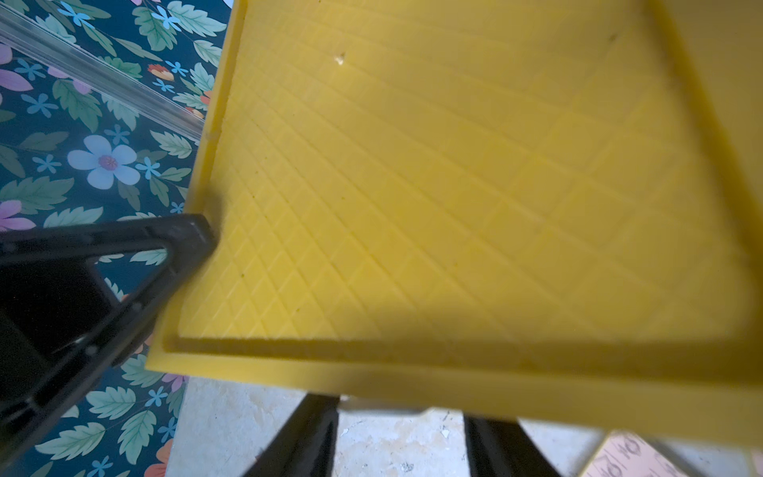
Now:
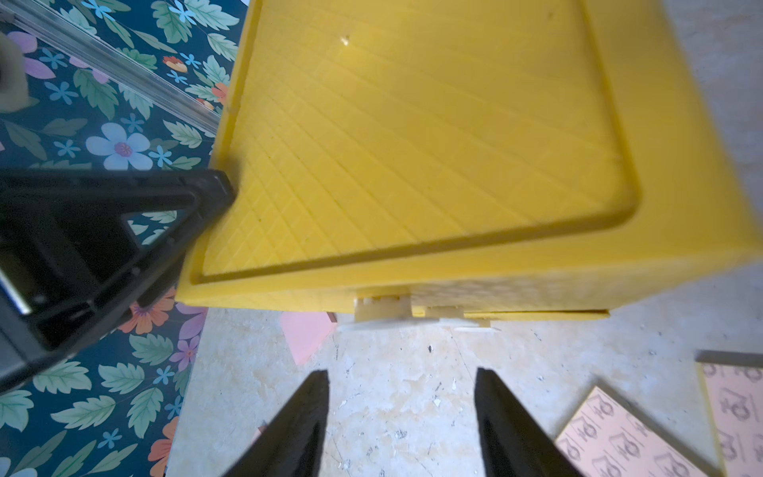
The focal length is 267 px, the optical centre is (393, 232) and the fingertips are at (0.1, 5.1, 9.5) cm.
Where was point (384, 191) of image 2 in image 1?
[393, 260]
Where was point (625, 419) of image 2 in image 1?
[653, 460]
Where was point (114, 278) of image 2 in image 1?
[64, 363]
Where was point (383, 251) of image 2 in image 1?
[395, 343]
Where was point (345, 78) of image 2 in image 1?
[340, 105]
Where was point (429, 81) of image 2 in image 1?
[447, 119]
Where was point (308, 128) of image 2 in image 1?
[297, 166]
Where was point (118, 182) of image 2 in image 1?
[68, 241]
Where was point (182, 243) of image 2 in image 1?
[153, 305]
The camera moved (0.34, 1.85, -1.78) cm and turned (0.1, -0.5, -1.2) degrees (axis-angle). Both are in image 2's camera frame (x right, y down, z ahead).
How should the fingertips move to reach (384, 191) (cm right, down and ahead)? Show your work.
In image 1: (393, 260)
Lens distortion: small
Corrected for the turn = (393, 260) rotated by (-0.1, 0.5, 1.2) degrees = (395, 260)
Shift in y = 260 - 191 = 69 px
Pixels from centre = 260 - 232 = 28 px
Depth = (focal length * move down - pixels from centre * move ahead) / shift = (267 * 1.85 - 28 * (-1.78)) / 69 = (493.95 - (-49.84)) / 69 = 543.79 / 69 = 7.9 cm
Right of the camera = (x - centre x) * depth / focal length = (384 - 393) * 7.9 / 267 = -0.3 cm
Down from the camera = (y - centre y) * depth / focal length = (191 - 232) * 7.9 / 267 = -1.2 cm
Offset = (right, down, depth) - fingertips = (-0.3, -1.2, 7.9) - (0.1, 5.1, 9.5) = (-0.4, -6.3, -1.6) cm
Would the fingertips close on that exact spot? no
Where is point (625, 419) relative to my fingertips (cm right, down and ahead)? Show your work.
In image 1: (653, 460)
Lens distortion: small
Corrected for the turn = (653, 460) rotated by (-0.1, 0.5, 1.2) degrees = (653, 468)
Shift in y = 468 - 419 = 49 px
Pixels from centre = 468 - 232 = 236 px
Depth = (focal length * move down - pixels from centre * move ahead) / shift = (267 * 1.85 - 236 * (-1.78)) / 49 = (493.95 - (-420.08)) / 49 = 914.03 / 49 = 18.7 cm
Right of the camera: about 16.2 cm
Down from the camera: about 12.3 cm
Offset = (right, down, depth) - fingertips = (16.2, 12.3, 18.7) - (0.1, 5.1, 9.5) = (16.1, 7.2, 9.2) cm
Would the fingertips close on that exact spot? no
